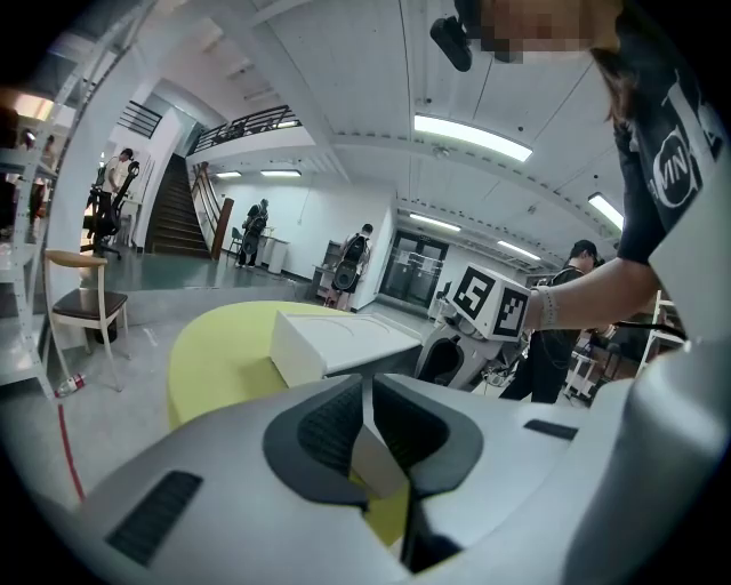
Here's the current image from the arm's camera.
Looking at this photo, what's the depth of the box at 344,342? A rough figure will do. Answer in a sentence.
The box at 344,342 appears at a camera distance of 0.25 meters.
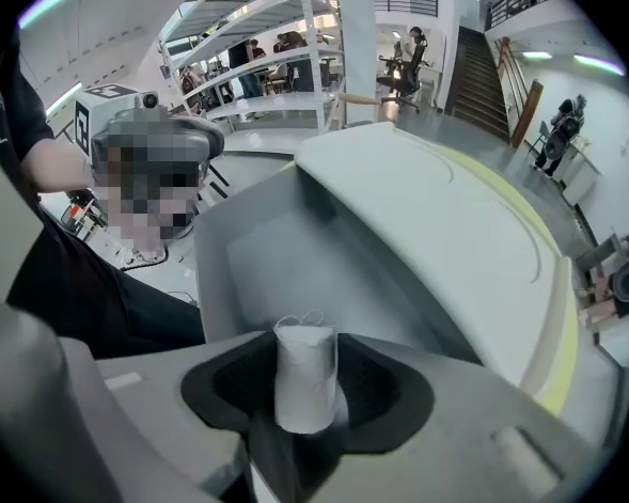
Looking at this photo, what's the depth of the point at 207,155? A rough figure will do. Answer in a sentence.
The point at 207,155 appears at a camera distance of 0.12 meters.
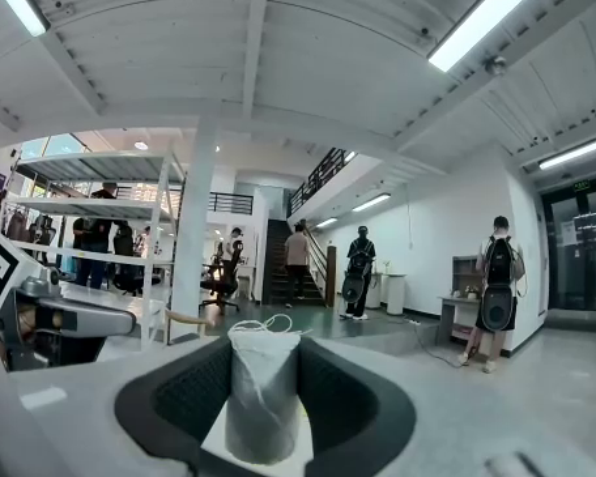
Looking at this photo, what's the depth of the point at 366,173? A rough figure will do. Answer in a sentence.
The point at 366,173 appears at a camera distance of 3.25 meters.
